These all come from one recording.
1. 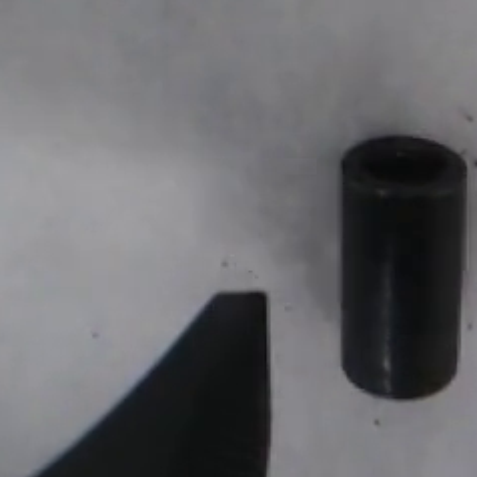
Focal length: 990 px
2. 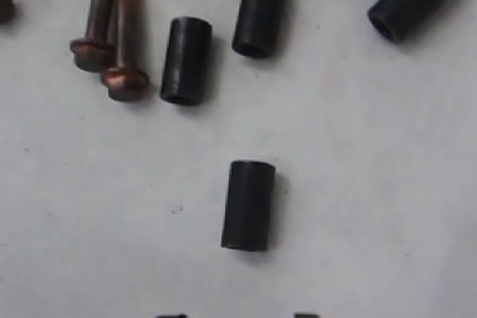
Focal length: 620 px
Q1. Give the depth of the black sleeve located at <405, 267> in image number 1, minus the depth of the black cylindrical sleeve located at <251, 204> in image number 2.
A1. -104 millimeters

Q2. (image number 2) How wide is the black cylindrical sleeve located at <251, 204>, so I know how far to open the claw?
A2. 18 millimeters

